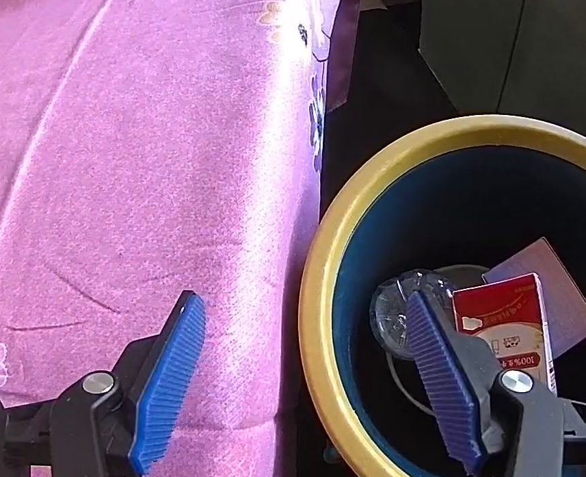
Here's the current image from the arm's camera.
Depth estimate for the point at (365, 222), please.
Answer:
22.4 centimeters
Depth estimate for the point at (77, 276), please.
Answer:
16.9 centimeters
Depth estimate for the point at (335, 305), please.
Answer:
20.7 centimeters
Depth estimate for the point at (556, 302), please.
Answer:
23.1 centimeters
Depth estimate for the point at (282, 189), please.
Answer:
18.9 centimeters
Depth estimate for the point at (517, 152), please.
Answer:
23.0 centimeters
